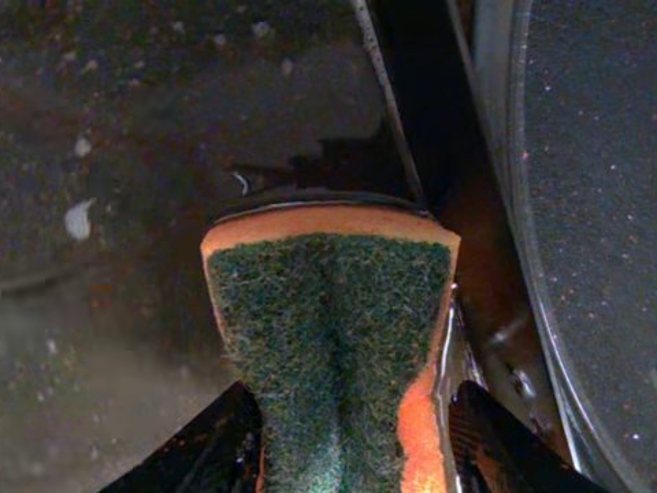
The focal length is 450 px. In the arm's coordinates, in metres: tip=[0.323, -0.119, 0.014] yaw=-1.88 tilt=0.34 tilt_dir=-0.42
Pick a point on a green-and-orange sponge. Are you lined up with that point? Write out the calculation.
Green-and-orange sponge: at (323, 341)
Where the gripper would land: (351, 404)
Offset right in the picture: about -0.006 m
Offset up in the picture: about 0.015 m
Picture right, in the arm's axes = (cos(yaw), sin(yaw)) = (cos(-1.88), sin(-1.88)) = (-0.304, -0.953)
Picture up, in the arm's axes = (-sin(yaw), cos(yaw)) = (0.953, -0.304)
Move = offset right * picture right + offset up * picture up = -0.006 * (-0.304, -0.953) + 0.015 * (0.953, -0.304) = (0.016, 0.001) m
Goal = tip + move = (0.323, -0.119) + (0.016, 0.001) = (0.339, -0.118) m
Length of the move = sqrt(0.016^2 + 0.001^2) = 0.016 m
Lined up (within 0.02 m)? 0.016 < 0.02, so yes
